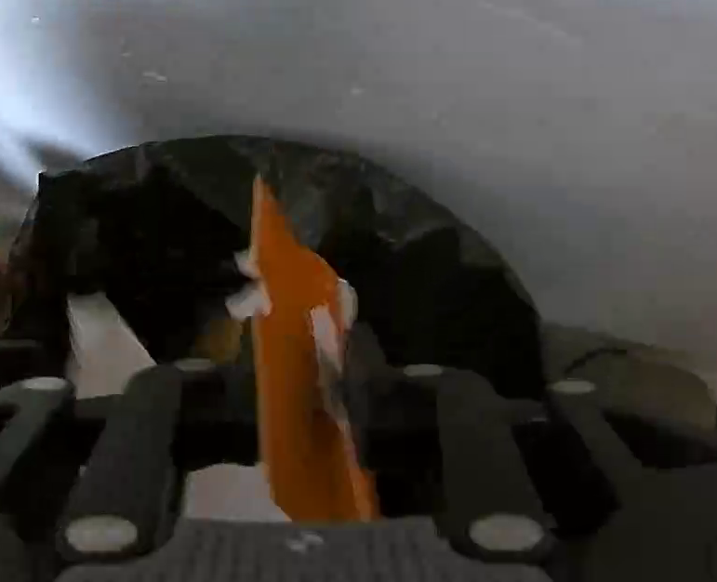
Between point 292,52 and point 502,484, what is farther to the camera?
point 292,52

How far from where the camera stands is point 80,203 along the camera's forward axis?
0.31m

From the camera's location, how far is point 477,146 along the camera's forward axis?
0.963ft

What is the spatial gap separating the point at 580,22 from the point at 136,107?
0.863 feet

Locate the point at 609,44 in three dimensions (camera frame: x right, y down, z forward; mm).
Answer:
(83, -77, 205)

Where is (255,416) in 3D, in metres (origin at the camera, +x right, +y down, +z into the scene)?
(-0.015, 0.019, 0.100)

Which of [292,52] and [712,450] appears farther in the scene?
[292,52]

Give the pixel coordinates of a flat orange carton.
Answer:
[306,376]

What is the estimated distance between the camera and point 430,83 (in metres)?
0.26

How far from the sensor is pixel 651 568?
0.06m

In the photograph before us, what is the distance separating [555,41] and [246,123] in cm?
18.1

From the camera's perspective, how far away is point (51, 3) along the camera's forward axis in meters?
0.29

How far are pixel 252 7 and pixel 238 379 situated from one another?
0.19m

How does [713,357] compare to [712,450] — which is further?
[713,357]

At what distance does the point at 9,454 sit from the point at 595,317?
40.9 cm

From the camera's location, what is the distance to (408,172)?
336 mm

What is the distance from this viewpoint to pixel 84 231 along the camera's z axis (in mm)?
313

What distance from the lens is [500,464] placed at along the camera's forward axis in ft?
0.24
